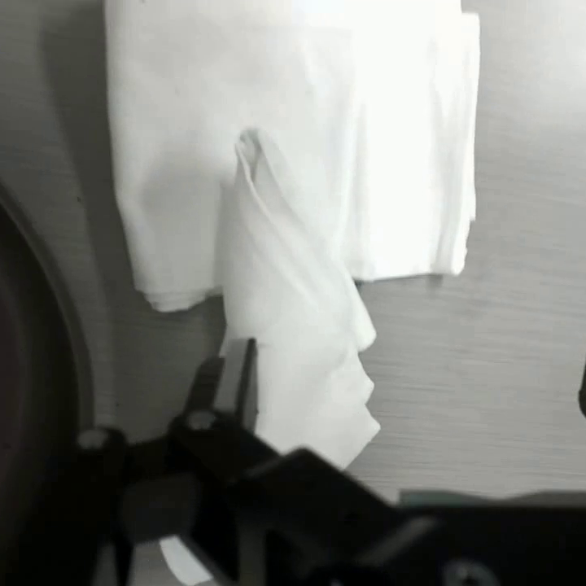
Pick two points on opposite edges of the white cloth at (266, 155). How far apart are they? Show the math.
Actual size ≈ 18.9 cm
Edge pixels: (113, 155), (473, 155)
Size in pixels = 473 - 113 = 360 px
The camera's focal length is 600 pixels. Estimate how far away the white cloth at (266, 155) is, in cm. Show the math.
Distance from the camera = focal length * actual size / size in pixels = 600 * 18.9 / 360 = 31.5 cm
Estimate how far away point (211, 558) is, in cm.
11.0
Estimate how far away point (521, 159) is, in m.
0.349
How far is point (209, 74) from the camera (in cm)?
28.2
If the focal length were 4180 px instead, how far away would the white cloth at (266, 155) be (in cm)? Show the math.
Distance from the camera = focal length * actual size / size in pixels = 4180 * 18.9 / 360 = 219.4 cm
